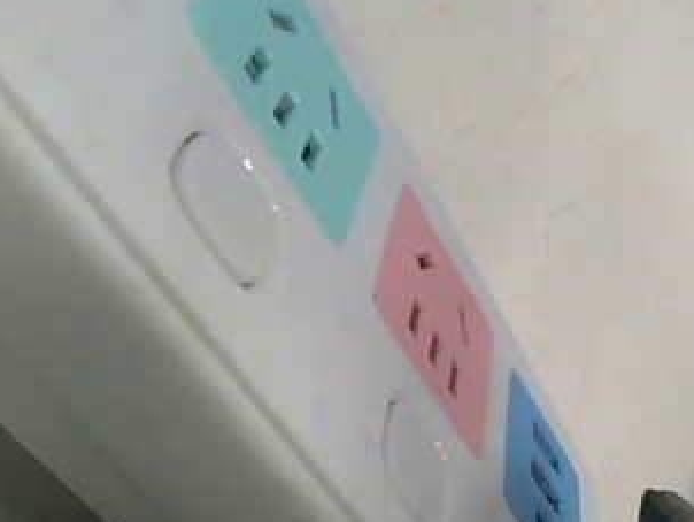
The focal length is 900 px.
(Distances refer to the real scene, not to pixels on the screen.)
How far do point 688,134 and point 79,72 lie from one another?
0.909ft

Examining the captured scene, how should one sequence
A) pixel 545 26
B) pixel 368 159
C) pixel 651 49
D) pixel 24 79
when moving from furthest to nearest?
pixel 651 49, pixel 545 26, pixel 368 159, pixel 24 79

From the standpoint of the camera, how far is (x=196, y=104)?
90 mm

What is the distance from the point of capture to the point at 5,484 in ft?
0.421

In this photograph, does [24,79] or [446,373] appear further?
[446,373]

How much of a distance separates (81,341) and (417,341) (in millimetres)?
45

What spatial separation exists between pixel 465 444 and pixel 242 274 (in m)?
0.045

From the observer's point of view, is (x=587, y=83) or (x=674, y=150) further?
(x=674, y=150)

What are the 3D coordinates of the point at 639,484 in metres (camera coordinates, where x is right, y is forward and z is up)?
(0.091, 0.266, -0.069)

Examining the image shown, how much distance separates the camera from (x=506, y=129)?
226 millimetres

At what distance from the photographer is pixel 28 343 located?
0.086 metres

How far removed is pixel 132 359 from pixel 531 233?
16.3 cm

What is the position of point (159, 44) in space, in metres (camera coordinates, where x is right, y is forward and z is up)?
(-0.017, 0.089, 0.020)

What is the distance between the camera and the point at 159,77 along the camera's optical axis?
0.286ft

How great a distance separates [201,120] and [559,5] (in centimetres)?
18.6

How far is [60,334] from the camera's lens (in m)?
0.084

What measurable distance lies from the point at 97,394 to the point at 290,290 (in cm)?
2.1

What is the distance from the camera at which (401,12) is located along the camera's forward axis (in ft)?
0.655

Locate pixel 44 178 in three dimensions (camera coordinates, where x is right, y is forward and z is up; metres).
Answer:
(-0.023, 0.075, 0.006)

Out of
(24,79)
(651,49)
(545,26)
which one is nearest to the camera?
(24,79)

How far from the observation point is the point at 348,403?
97 mm

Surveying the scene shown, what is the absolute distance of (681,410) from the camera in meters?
0.292

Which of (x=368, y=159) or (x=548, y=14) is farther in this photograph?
(x=548, y=14)
